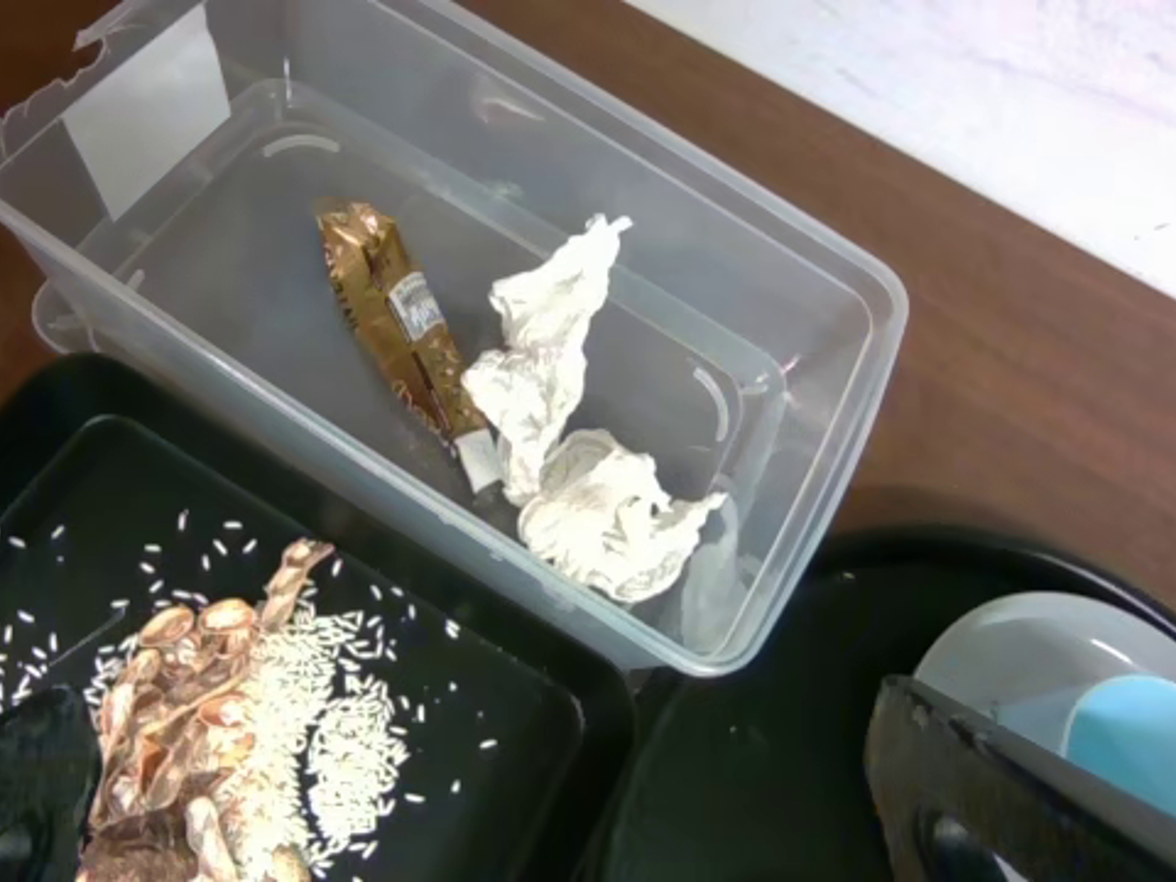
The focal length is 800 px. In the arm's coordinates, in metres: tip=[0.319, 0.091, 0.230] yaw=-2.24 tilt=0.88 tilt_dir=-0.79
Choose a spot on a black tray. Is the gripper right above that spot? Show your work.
Black tray: pixel (91, 456)
Where the gripper would land: (393, 767)
Offset right in the picture ≈ -0.134 m
Offset up in the picture ≈ 0.120 m
Picture right, in the arm's axes = (cos(yaw), sin(yaw)) = (cos(-2.24), sin(-2.24)) = (-0.620, -0.784)
Picture up, in the arm's axes = (-sin(yaw), cos(yaw)) = (0.784, -0.620)
Move = offset right × picture right + offset up × picture up = -0.134 × (-0.620, -0.784) + 0.120 × (0.784, -0.620) = (0.177, 0.031) m
New position = tip + move = (0.319, 0.091) + (0.177, 0.031) = (0.496, 0.122) m
Length of the move = √(0.177² + 0.031²) = 0.180 m
Lined up (within 0.02 m)? 0.180 ≥ 0.02, so no
